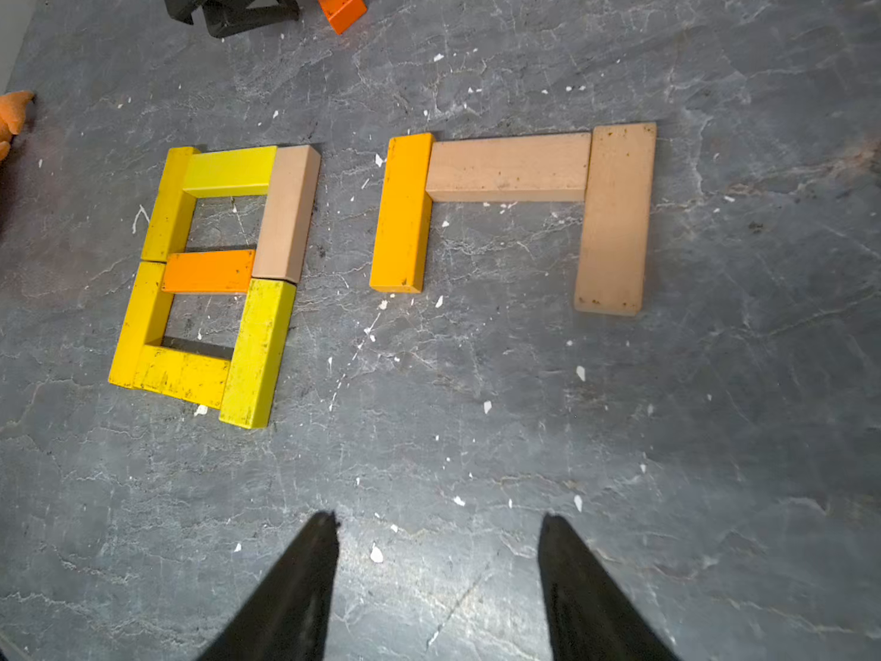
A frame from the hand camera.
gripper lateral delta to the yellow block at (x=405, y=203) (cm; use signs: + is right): -2.4
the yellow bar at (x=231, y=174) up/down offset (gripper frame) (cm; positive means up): 3.5
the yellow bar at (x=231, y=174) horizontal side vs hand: left
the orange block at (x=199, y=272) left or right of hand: left
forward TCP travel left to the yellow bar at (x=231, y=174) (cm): 24.8
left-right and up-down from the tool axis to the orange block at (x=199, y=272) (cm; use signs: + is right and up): (-18.1, -2.4)
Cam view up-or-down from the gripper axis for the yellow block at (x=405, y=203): up
